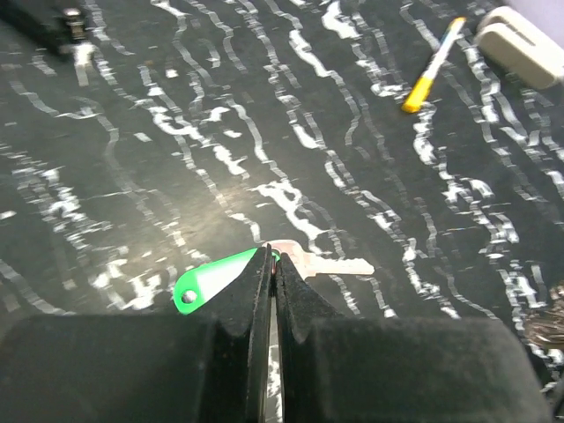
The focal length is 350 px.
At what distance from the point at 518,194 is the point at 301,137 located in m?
0.25

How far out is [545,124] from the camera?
39.9 centimetres

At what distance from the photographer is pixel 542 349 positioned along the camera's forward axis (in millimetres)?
337

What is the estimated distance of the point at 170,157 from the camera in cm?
26.3

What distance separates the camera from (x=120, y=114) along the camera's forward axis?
0.26 m

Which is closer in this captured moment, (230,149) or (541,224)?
(230,149)

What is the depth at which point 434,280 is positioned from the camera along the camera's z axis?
31.4 cm

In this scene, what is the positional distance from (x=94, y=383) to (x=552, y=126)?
0.52 m

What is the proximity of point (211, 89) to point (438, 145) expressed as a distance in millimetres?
227

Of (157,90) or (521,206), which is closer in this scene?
(157,90)

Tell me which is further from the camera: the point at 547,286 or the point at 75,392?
the point at 547,286

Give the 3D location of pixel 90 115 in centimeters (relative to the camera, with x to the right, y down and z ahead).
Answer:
(-13.6, -7.2, 25.1)

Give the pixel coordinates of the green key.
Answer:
[206, 280]

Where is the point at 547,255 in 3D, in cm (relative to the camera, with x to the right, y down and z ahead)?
(28.9, 4.4, 36.2)

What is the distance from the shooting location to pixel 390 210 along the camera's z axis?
31.4 cm

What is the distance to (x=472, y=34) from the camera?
0.39 meters

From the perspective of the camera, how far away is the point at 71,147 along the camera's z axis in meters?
0.24

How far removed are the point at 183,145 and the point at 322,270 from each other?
14.9 centimetres
